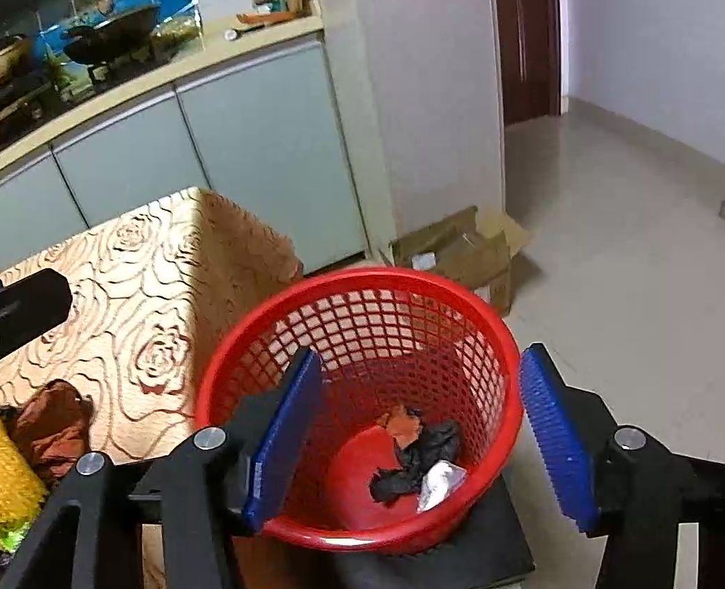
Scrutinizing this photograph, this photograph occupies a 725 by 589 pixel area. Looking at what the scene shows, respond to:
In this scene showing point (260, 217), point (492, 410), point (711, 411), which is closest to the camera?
point (492, 410)

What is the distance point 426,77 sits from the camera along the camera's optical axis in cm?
81.3

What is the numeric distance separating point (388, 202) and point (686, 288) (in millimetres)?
918

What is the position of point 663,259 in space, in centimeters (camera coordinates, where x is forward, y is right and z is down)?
(111.9, 94.4, -9.1)

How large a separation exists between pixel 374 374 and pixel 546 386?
30.2 cm

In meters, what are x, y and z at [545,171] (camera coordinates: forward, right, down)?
(1.606, 0.745, -0.498)

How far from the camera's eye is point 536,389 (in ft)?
0.324

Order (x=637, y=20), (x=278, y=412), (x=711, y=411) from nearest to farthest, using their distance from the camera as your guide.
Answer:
(x=278, y=412)
(x=711, y=411)
(x=637, y=20)

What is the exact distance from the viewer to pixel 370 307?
0.344 meters

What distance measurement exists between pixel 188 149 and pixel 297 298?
2.744 feet

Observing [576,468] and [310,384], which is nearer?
[576,468]

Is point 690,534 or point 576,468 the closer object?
point 576,468

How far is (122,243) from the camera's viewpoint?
0.447 metres

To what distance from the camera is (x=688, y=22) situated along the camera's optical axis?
42.38 inches

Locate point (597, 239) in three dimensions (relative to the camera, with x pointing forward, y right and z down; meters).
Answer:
(1.252, 0.762, -0.168)

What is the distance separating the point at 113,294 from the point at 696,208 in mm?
1748

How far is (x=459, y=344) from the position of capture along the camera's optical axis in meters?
0.316

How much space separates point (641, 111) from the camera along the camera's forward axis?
61.56 inches

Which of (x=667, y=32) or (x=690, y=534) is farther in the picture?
(x=667, y=32)

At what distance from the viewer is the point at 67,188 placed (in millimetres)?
900

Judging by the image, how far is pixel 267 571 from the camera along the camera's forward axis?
0.243m

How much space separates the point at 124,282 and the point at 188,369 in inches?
6.38

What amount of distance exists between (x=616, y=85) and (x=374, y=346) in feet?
6.645
